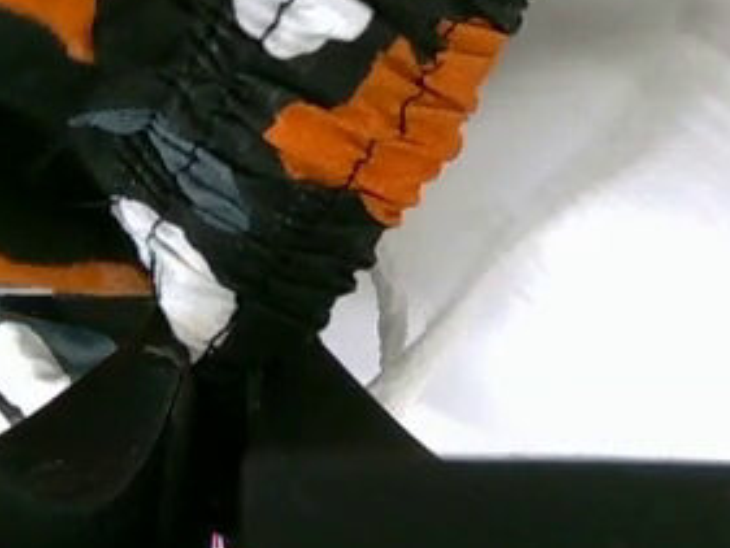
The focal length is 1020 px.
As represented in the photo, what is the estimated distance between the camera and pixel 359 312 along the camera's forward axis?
7.33 inches

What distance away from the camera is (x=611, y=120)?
0.164 metres

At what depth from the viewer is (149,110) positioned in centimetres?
10.2

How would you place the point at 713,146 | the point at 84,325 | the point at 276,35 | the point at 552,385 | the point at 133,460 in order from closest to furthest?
the point at 133,460, the point at 276,35, the point at 84,325, the point at 713,146, the point at 552,385

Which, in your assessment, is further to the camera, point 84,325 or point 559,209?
point 559,209

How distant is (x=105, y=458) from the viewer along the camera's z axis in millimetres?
77

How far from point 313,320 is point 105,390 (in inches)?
1.06

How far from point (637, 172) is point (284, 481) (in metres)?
0.143

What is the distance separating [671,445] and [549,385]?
24 mm

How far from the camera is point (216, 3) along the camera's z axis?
0.318 feet

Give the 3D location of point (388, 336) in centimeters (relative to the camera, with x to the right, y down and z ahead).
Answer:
(0.4, 1.1, 18.6)

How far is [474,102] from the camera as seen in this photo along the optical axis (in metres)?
0.107

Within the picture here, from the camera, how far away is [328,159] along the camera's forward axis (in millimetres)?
103

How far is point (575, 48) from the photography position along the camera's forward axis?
159 mm

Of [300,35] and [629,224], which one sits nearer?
[300,35]

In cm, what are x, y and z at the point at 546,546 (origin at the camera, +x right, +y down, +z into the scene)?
(0.6, 0.8, 3.4)

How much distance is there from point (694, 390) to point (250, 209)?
11.0 centimetres

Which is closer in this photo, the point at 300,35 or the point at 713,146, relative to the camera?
the point at 300,35

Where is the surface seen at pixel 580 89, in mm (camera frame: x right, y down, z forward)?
(34, -29, 162)

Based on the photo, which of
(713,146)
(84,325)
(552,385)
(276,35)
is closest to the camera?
(276,35)

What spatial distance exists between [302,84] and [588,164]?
0.265 ft

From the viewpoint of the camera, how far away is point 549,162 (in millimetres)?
170
